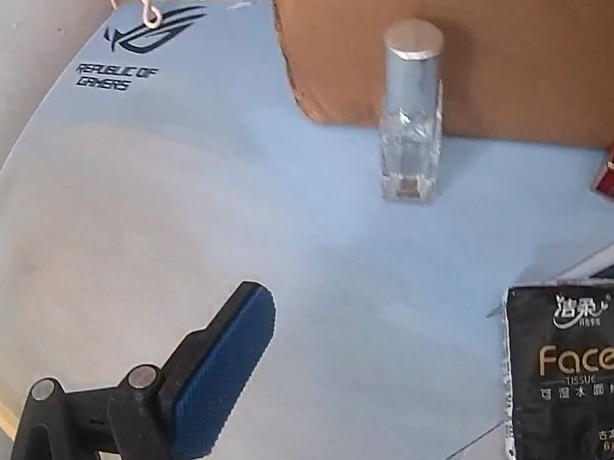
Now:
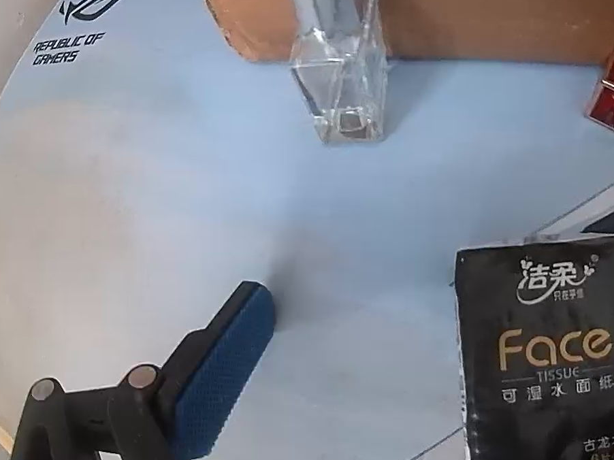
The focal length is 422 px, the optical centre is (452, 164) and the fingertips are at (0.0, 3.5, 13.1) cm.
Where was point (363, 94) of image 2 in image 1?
[430, 166]
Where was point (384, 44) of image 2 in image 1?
[441, 124]
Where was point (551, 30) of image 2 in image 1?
[571, 121]
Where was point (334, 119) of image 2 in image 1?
[396, 181]
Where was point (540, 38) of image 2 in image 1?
[562, 127]
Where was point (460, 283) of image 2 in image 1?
[511, 311]
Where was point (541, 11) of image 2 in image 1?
[566, 107]
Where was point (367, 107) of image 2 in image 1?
[432, 176]
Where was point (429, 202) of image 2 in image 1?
[471, 252]
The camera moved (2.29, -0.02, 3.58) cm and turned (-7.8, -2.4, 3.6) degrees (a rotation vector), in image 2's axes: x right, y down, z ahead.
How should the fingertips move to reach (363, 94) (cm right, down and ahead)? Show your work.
Match in image 1: (430, 166)
Lens distortion: small
Without the rotation = (430, 166) rotated by (7.8, 2.4, -3.6) degrees = (446, 109)
Shift in x = 446 - 363 = 83 px
Pixels from centre = 446 - 452 = -6 px
Depth = (focal length * move right - pixels from centre * move ahead) / shift = (422 * 2.29 - (-6) * 3.58) / 83 = (966.38 - (-21.48)) / 83 = 987.86 / 83 = 11.9 cm
Right of the camera = (x - centre x) * depth / focal length = (363 - 452) * 11.9 / 422 = -2.5 cm
Down from the camera = (y - centre y) * depth / focal length = (94 - 164) * 11.9 / 422 = -2.0 cm
From the fingertips = (right, down, depth) - fingertips = (-2.5, -2.0, 11.9) - (0.0, 3.5, 13.1) = (-2.5, -5.5, -1.2) cm
Between the fingers? no
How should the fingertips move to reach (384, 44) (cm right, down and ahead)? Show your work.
Match in image 1: (441, 124)
Lens distortion: small
Without the rotation = (441, 124) rotated by (7.8, 2.4, -3.6) degrees = (454, 65)
Shift in x = 454 - 384 = 70 px
Pixels from centre = 454 - 452 = 2 px
Depth = (focal length * move right - pixels from centre * move ahead) / shift = (422 * 2.29 - 2 * 3.58) / 70 = (966.38 - 7.16) / 70 = 959.22 / 70 = 13.7 cm
Right of the camera: about -2.3 cm
Down from the camera: about -4.1 cm
From the fingertips = (right, down, depth) - fingertips = (-2.3, -4.1, 13.7) - (0.0, 3.5, 13.1) = (-2.3, -7.6, 0.6) cm
Between the fingers? no
